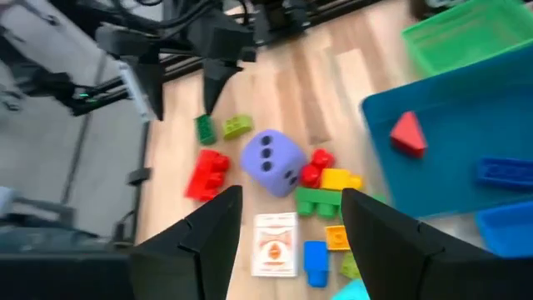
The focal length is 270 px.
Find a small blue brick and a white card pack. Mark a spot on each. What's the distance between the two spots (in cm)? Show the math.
Small blue brick: at (315, 248), depth ≈ 37.3 cm
White card pack: at (275, 259), depth ≈ 39.9 cm
Gap in the image plane ≈ 6.0 cm
Depth gap = 39.9 − 37.3 = 2.6 cm
Straight-line distance = √(gap in the image plane² + depth gap²) = √(6.0² + 2.6²) = 6.5 cm
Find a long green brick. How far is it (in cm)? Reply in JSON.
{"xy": [206, 134], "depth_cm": 54.7}
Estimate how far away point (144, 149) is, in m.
0.621
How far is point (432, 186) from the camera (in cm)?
38.2
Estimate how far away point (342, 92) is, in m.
0.501
